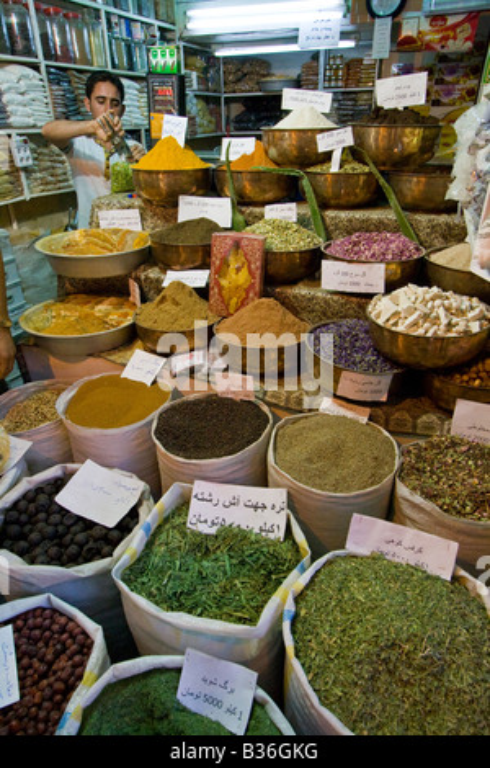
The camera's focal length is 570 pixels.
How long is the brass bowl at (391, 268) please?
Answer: Roughly 0.28 meters at its longest.
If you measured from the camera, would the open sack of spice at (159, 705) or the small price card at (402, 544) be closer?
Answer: the open sack of spice
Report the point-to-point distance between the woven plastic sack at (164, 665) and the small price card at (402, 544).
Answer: I'd say 0.55 meters.
